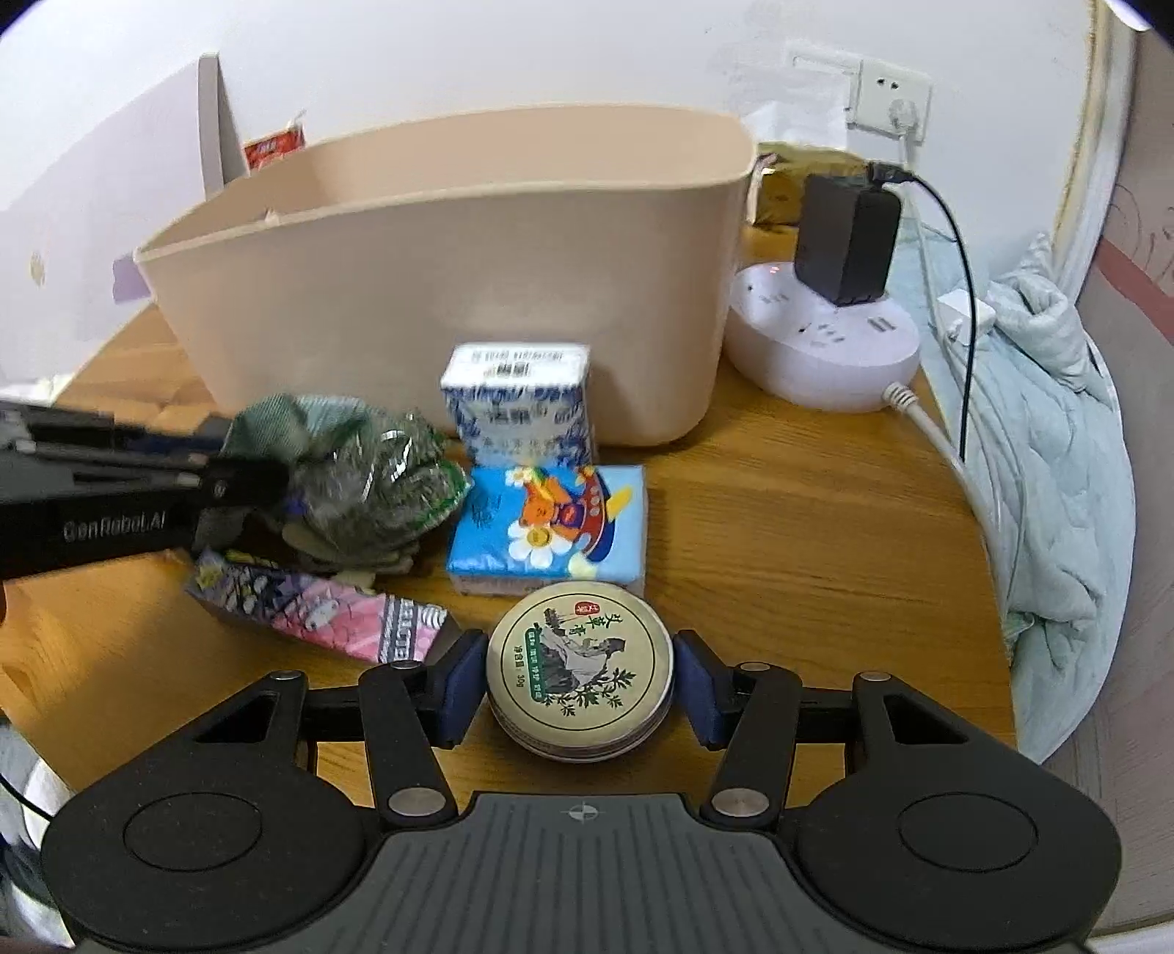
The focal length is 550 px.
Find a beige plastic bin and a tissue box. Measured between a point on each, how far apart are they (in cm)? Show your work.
Beige plastic bin: at (340, 269), depth ≈ 16.8 cm
Tissue box: at (532, 528), depth ≈ 18.7 cm
Gap across the image ≈ 11.5 cm
Depth gap = 18.7 - 16.8 = 1.9 cm
Total distance = sqrt(gap across the image^2 + depth gap^2) = sqrt(11.5^2 + 1.9^2) = 11.7 cm
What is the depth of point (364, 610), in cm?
16.7
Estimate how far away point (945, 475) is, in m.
0.223
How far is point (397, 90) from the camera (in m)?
0.526
